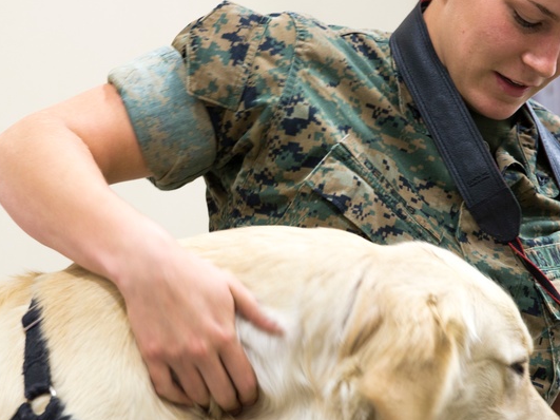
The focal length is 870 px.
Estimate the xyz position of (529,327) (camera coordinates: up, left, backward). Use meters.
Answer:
(-0.16, -0.34, -1.21)

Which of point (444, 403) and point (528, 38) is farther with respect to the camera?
point (528, 38)

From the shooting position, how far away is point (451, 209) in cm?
122

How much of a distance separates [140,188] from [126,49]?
34cm

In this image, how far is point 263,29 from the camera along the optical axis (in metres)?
1.18

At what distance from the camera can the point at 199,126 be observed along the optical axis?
1141mm

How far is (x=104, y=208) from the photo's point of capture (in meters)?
0.96

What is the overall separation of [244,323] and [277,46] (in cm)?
41

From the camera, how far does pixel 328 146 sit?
1160 mm

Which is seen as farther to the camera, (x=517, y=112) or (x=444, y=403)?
(x=517, y=112)

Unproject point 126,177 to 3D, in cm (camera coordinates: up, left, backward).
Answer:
(4, 21, -116)

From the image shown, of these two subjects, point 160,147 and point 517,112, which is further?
point 517,112

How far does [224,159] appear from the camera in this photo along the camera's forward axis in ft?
3.92

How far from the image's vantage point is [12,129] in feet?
3.54

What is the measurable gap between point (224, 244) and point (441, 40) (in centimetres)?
50

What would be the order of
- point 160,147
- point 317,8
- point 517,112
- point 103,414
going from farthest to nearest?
point 317,8, point 517,112, point 160,147, point 103,414

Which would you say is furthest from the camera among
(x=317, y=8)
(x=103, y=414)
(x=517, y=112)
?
(x=317, y=8)

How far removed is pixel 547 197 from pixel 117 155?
2.06ft

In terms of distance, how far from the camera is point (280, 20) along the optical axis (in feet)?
3.92

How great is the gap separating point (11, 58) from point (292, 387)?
3.98ft

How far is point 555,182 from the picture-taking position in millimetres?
1334

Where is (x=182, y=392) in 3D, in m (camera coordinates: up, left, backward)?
(-0.19, 0.10, -0.93)

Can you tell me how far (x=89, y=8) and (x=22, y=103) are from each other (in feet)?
0.96
